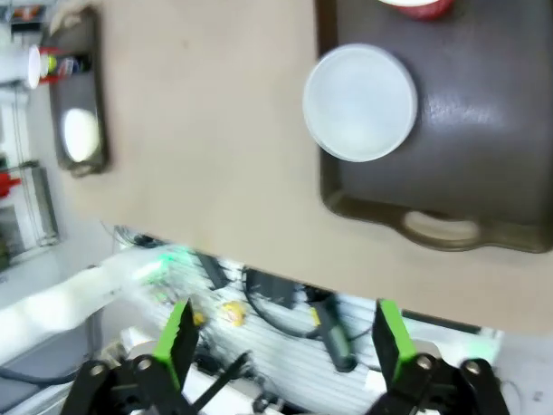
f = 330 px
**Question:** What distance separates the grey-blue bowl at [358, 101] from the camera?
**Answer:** Estimated at 34.3cm.

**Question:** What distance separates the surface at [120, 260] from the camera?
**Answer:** Estimated at 84.8cm.

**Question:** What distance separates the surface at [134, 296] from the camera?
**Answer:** Estimated at 86.7cm.

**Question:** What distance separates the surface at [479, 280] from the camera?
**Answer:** Estimated at 33.1cm.

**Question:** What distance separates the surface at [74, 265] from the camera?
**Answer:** Estimated at 361.7cm.

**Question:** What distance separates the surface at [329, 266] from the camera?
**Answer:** Estimated at 44.3cm.

